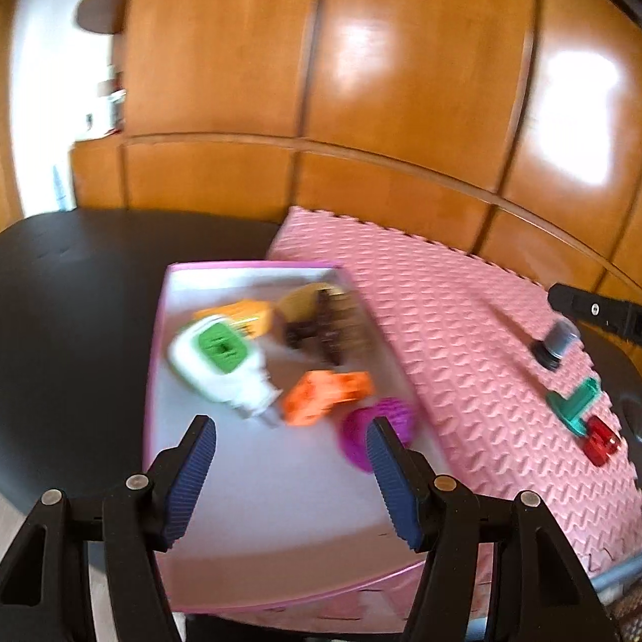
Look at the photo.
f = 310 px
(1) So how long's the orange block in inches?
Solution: 2.7 inches
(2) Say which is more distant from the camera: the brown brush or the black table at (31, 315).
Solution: the black table
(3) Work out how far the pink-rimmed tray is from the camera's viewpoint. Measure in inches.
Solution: 8.2 inches
